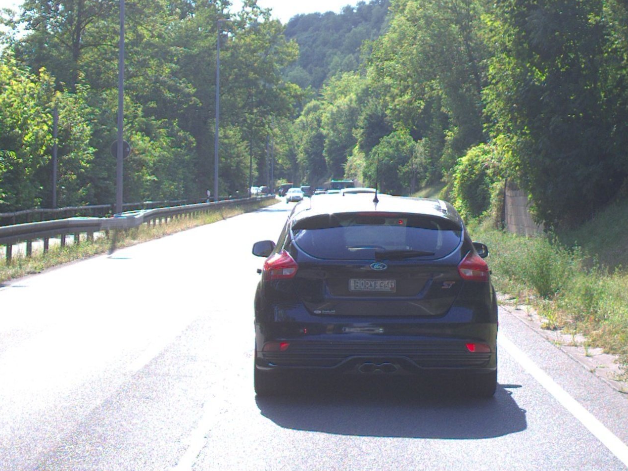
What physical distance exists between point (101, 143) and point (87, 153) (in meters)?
2.99

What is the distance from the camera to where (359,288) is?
11662 millimetres

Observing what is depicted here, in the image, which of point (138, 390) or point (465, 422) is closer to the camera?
point (465, 422)

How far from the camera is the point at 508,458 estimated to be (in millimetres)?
9747

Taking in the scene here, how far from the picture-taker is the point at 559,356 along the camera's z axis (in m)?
15.4

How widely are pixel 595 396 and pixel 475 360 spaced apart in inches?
57.1

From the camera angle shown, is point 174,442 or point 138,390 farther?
point 138,390

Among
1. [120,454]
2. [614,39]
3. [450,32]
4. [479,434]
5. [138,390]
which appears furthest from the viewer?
[450,32]

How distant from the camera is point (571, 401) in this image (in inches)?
479

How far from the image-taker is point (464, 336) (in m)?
11.6

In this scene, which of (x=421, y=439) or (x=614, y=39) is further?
(x=614, y=39)

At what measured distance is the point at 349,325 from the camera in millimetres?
11477

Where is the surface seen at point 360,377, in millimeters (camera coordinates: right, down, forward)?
(325, 982, 11843)

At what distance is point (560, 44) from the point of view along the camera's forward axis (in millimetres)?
32735

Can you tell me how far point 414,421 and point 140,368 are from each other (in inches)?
146

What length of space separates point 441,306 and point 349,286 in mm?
659

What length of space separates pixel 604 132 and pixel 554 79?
307 cm

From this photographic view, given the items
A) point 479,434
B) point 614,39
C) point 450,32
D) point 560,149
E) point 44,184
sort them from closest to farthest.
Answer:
point 479,434
point 614,39
point 560,149
point 44,184
point 450,32

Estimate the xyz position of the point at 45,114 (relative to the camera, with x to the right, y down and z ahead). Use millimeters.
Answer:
(-7804, -3507, 49442)

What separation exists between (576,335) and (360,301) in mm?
6804

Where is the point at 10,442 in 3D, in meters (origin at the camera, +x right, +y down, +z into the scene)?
(-1.82, 1.23, 10.22)

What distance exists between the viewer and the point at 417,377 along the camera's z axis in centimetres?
1187

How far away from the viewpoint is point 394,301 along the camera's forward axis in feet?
38.0
